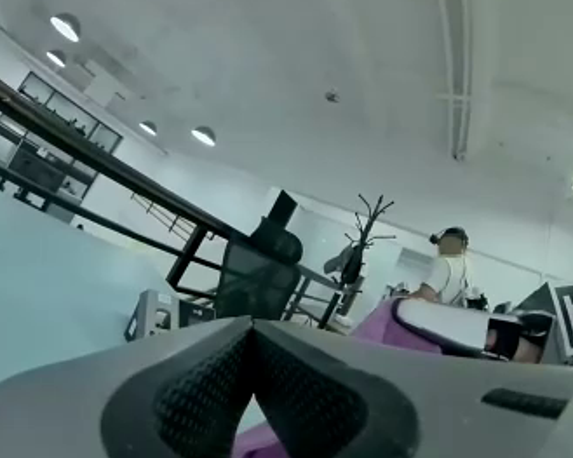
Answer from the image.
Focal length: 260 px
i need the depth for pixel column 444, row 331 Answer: 0.7 feet or so.
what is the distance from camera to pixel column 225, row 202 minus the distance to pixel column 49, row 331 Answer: That's about 16.0 feet.
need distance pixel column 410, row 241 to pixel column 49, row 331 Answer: Just about 16.9 feet.
